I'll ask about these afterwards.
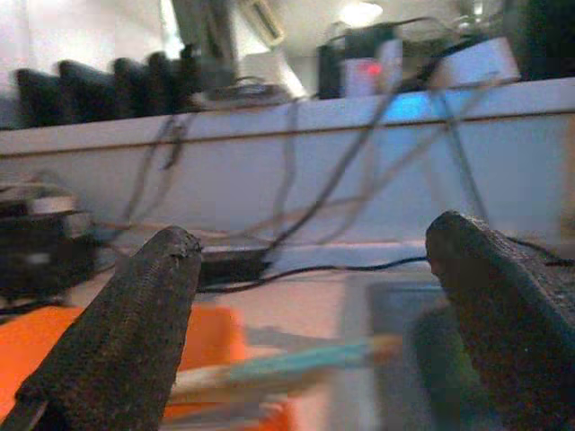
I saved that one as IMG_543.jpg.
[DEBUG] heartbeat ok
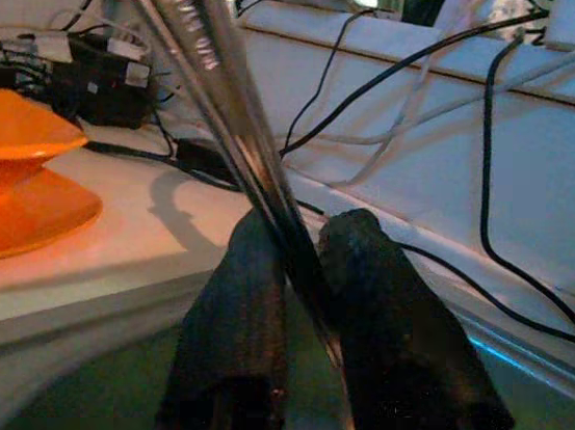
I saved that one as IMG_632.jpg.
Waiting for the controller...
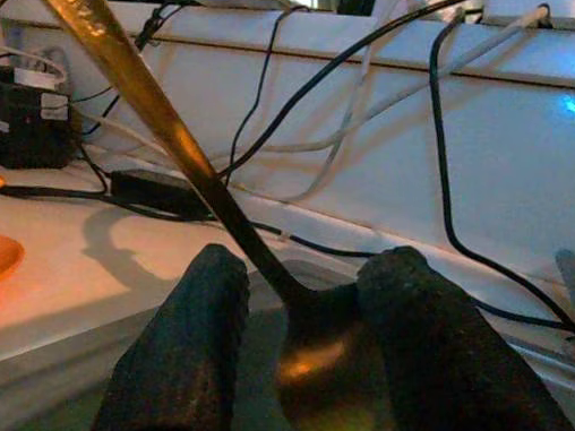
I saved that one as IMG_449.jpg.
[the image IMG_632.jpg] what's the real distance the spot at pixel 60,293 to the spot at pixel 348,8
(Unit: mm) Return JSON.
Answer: {"value_mm": 406}
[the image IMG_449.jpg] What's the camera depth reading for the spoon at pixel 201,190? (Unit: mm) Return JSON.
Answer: {"value_mm": 91}
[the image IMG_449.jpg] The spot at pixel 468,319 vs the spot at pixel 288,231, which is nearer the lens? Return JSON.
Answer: {"value": "spot at pixel 468,319"}
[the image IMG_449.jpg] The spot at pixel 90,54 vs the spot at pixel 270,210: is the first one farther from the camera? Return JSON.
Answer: {"value": false}
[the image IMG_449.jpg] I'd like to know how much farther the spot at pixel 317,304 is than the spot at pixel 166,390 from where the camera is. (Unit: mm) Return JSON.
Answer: {"value_mm": 51}
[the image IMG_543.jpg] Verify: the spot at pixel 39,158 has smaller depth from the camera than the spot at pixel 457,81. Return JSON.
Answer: {"value": false}
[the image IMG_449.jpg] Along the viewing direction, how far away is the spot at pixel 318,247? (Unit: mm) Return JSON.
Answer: {"value_mm": 482}
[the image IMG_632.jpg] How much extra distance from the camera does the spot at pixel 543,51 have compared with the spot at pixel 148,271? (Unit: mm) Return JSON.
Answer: {"value_mm": 60}
